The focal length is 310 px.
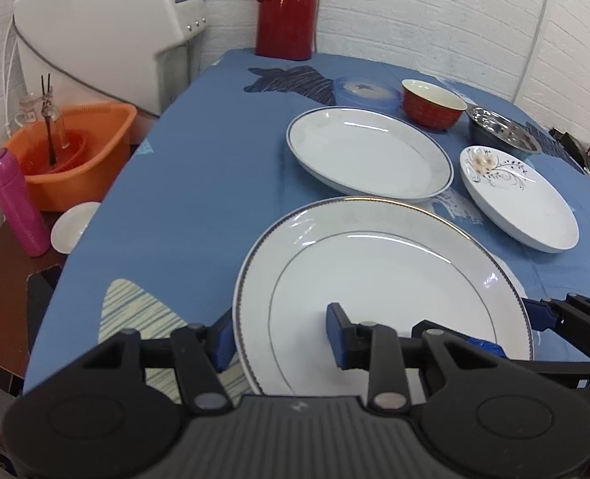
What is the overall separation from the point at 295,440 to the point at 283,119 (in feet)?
1.256

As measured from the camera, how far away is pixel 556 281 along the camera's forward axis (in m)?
0.231

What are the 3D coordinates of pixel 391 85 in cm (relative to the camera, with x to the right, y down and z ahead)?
(19.9, -31.9, 55.7)

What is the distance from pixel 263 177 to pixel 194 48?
2.102 feet

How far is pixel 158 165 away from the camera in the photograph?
11.32 inches

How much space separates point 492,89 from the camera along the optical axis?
72.4 centimetres

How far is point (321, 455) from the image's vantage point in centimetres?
4.5

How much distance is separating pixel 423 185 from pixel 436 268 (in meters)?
0.129

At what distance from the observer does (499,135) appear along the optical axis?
1.351 ft

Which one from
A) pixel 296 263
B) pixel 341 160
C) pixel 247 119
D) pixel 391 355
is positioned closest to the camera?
pixel 391 355

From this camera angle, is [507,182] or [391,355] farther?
[507,182]

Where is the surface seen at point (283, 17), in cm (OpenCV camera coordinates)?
(-2.9, -48.4, 54.3)

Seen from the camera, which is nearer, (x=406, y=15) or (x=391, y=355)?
(x=391, y=355)

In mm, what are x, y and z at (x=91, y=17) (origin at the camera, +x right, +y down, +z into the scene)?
(-416, -445, 390)

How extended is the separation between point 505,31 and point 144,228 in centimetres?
101.0

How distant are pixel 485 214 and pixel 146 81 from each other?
2.125 ft

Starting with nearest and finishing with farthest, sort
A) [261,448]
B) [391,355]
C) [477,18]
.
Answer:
[261,448]
[391,355]
[477,18]

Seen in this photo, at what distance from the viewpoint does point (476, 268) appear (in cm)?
18.4

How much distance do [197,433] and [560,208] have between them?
0.437 metres

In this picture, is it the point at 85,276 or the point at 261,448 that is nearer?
the point at 261,448

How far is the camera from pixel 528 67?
2.092 ft

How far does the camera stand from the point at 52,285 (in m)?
0.379

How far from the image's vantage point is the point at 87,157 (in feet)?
1.847
